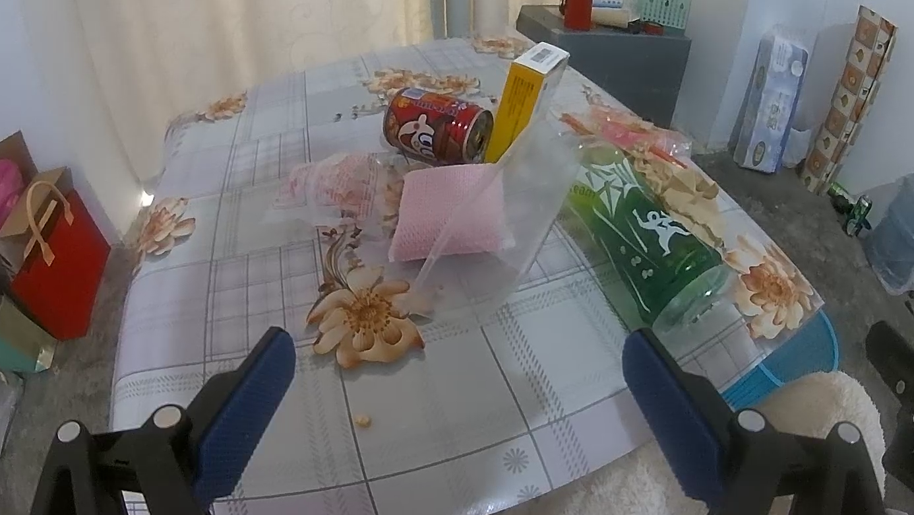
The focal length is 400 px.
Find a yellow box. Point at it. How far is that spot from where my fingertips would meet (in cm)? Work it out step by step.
Where the fingertips would meet: pixel (453, 326), depth ≈ 13.1 cm
Yellow box: pixel (532, 80), depth ≈ 30.3 cm
Forward = object depth - fingertip depth = 30.3 - 13.1 = 17.2 cm
Right of the fingertips ≈ 6.2 cm
Down from the fingertips ≈ -14.6 cm
Straight-line distance = √(forward² + right² + down²) = √(17.2² + 6.2² + (-14.6)²) = 23.4 cm
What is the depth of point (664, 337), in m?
0.245
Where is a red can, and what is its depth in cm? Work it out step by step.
Location: (437, 128)
Opposite edges: (387, 110), (486, 145)
Apparent size = √((486 - 387)² + (145 - 110)²) = 105 px
Real size ≈ 9.9 cm
Distance from the camera = focal length · real size / apparent size = 400 · 9.9 / 105 = 37.7 cm
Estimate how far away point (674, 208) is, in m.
0.251
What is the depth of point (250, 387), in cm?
7.9
